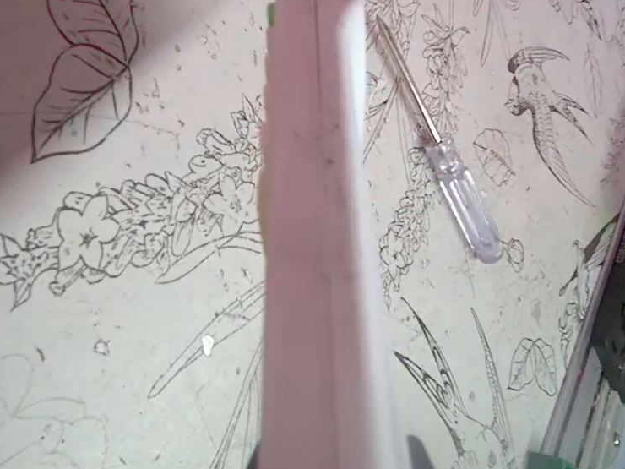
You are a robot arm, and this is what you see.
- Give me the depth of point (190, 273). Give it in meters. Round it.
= 0.20
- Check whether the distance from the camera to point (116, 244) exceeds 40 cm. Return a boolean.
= False
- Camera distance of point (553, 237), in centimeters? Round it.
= 40
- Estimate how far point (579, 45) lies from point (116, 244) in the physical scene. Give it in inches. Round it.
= 17
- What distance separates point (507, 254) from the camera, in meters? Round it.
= 0.35
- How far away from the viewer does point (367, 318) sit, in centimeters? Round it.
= 7
